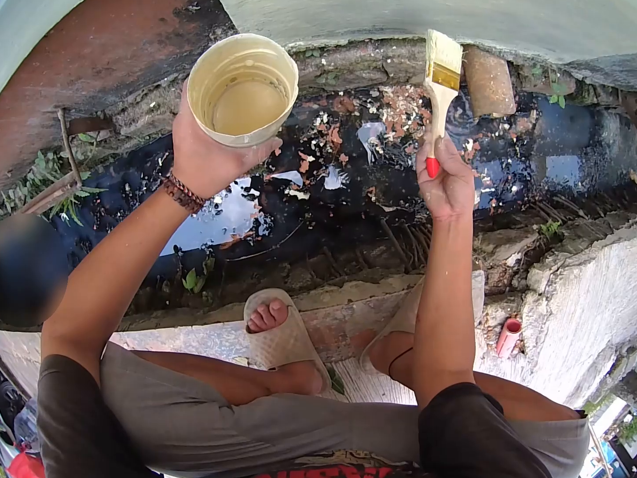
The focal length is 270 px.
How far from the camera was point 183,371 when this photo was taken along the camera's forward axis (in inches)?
9.40

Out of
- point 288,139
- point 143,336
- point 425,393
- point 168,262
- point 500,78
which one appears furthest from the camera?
point 168,262

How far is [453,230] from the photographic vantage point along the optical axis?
1.043 feet

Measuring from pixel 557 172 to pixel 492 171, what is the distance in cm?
35.1

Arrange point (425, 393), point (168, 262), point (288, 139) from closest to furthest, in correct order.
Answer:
point (425, 393)
point (288, 139)
point (168, 262)

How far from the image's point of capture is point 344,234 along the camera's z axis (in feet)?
2.444

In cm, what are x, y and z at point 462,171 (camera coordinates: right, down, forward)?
(17.8, -8.5, 29.6)

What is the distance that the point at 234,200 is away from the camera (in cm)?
69.8

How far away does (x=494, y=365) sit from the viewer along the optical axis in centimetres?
56.3

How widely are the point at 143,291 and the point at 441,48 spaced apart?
0.930 metres

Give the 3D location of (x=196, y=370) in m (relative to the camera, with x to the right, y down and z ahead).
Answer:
(-0.140, 0.149, 0.260)

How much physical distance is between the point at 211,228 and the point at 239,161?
536 mm

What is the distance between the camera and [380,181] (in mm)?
706

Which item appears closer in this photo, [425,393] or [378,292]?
[425,393]

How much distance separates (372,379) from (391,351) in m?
0.149

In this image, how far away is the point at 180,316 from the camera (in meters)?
0.549

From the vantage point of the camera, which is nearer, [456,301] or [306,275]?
[456,301]

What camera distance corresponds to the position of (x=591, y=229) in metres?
0.536

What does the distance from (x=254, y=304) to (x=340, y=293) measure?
170mm

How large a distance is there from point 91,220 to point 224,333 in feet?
2.240

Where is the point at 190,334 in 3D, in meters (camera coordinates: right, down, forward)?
(-0.278, 0.204, 0.514)

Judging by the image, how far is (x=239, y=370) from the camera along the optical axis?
1.088 ft

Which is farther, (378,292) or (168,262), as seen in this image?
(168,262)
